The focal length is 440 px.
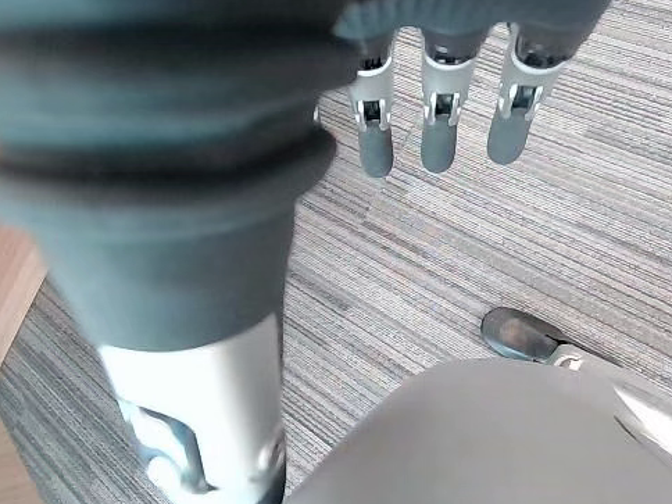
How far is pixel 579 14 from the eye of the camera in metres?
0.086

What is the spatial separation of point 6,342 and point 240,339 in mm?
1030

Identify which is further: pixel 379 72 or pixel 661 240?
pixel 661 240

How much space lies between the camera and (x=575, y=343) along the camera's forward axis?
535 millimetres

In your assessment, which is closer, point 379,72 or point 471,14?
point 471,14

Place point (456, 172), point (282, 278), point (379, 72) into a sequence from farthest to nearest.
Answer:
point (456, 172) > point (379, 72) > point (282, 278)

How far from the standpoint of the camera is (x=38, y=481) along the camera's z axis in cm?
77.8

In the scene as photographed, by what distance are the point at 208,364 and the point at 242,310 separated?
1.0cm

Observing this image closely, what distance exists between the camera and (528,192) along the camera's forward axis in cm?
59.7

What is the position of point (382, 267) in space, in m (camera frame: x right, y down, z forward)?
(0.069, 0.023, 0.642)

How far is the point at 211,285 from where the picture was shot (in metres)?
0.061

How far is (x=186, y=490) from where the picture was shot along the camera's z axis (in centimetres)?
7.7

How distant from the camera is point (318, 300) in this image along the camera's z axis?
665mm

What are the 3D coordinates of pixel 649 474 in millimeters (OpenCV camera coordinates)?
(74, 53, 98)

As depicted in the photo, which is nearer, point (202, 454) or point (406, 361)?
point (202, 454)

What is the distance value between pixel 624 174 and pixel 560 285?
0.532 ft

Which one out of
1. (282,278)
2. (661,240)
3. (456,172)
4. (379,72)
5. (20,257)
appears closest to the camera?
(282,278)

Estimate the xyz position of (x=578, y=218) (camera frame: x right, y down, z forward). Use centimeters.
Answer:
(31.5, -4.3, 56.8)

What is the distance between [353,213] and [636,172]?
0.376m

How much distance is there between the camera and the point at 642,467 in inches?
3.94

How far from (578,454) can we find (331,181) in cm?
63.2

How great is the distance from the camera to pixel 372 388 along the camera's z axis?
0.606m

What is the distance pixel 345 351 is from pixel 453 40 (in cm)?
53.8
